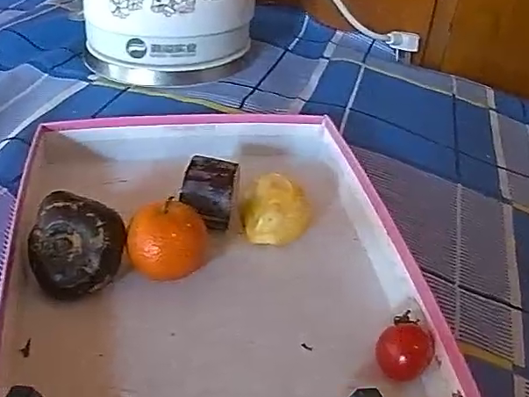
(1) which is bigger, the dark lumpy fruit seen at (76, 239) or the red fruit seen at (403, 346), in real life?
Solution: dark lumpy fruit
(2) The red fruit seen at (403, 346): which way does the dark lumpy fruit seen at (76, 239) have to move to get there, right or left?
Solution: right
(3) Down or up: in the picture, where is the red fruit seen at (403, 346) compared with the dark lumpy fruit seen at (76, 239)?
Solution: down
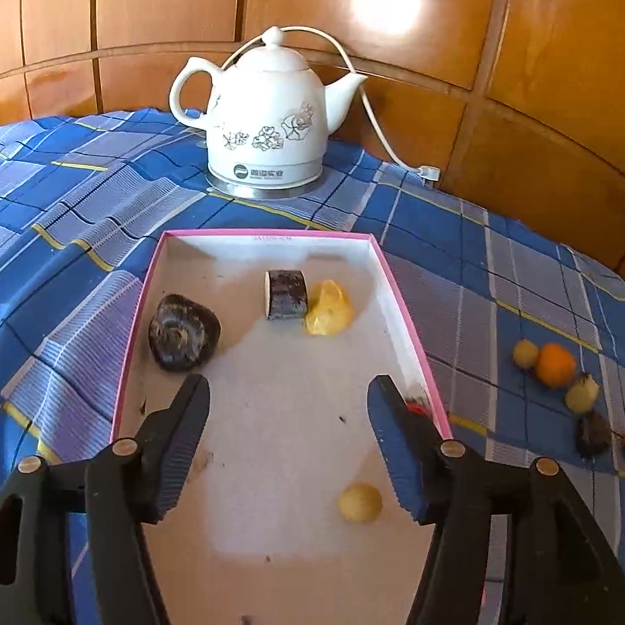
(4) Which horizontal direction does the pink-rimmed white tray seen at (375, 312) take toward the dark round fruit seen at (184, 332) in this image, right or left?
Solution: left
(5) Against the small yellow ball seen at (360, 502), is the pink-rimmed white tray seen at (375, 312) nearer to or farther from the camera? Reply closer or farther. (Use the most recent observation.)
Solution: farther
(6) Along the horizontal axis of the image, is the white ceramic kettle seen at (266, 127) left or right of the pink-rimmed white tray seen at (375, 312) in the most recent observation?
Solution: left
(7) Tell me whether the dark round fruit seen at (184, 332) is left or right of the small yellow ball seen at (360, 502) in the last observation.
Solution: left
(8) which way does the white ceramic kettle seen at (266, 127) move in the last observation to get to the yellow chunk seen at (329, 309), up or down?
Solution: down
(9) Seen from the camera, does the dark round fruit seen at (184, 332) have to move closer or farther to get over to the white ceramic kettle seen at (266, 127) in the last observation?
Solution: farther
